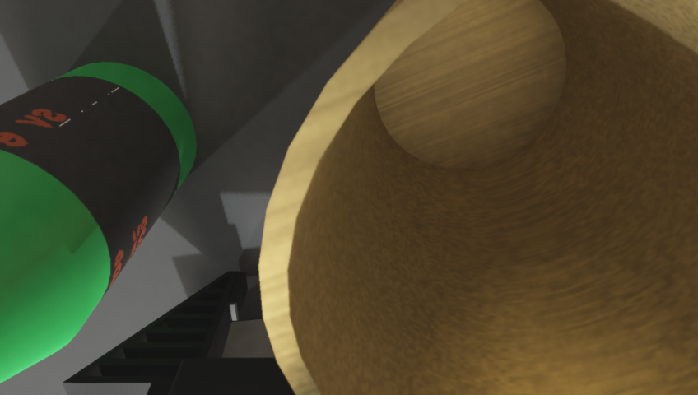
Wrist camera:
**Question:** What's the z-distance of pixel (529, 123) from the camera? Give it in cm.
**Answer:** Roughly 13.4 cm

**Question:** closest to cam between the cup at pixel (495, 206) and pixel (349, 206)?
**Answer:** Pixel (349, 206)

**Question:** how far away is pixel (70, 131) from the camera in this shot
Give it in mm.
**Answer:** Roughly 95 mm

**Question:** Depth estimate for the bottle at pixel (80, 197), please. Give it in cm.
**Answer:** Roughly 8.7 cm

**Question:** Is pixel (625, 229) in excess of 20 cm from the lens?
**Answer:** No

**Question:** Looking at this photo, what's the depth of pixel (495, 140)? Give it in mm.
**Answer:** Roughly 136 mm

